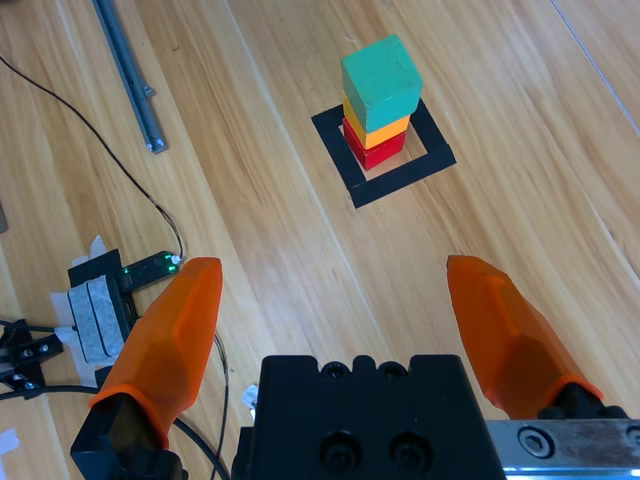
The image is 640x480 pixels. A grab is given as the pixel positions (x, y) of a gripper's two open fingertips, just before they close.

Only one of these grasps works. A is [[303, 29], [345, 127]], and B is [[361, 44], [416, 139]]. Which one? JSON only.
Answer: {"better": "B", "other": "slips"}

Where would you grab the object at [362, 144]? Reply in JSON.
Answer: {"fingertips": [[333, 80], [426, 108]]}

